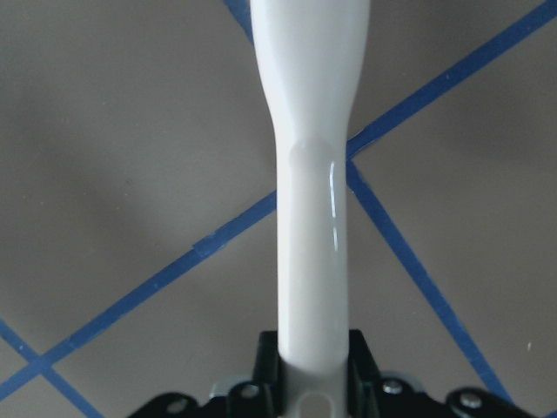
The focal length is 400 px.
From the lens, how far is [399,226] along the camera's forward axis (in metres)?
0.238

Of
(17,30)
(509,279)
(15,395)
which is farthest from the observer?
(15,395)

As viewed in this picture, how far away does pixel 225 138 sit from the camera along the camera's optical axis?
222mm

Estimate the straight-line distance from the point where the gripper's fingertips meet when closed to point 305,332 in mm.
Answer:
38

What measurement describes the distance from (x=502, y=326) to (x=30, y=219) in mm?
298

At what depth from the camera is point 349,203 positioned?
233 millimetres

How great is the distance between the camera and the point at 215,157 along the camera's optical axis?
0.225 m

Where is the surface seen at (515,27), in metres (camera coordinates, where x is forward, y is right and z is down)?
(0.207, 0.120, -0.093)

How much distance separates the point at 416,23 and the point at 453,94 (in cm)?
4.2

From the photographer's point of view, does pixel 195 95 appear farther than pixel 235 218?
No

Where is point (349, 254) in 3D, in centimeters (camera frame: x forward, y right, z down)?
(24.2, 4.0, 2.9)

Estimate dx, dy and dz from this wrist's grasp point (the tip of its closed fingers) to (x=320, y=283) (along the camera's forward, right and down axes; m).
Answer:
(-0.032, 0.001, -0.036)

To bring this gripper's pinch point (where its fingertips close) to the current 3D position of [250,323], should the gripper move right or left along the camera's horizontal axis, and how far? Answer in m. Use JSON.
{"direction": "left", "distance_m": 0.032}

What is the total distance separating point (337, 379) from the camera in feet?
0.420

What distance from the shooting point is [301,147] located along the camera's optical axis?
5.01 inches

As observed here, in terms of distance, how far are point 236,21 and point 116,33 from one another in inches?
2.46

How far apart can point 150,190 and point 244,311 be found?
0.309 feet

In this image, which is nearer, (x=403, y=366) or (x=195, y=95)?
(x=195, y=95)

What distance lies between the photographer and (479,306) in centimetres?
25.3

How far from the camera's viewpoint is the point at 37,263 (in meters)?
0.244

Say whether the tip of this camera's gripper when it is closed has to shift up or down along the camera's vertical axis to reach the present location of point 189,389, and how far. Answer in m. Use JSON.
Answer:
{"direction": "down", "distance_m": 0.063}

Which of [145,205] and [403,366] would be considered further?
[403,366]

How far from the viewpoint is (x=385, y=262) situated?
24.4 cm

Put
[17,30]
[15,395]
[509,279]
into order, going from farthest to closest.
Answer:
[15,395] → [509,279] → [17,30]

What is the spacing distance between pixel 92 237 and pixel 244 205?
9.3 centimetres

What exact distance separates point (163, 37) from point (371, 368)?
0.182 meters

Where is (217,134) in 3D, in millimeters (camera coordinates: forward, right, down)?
(221, -37, -39)
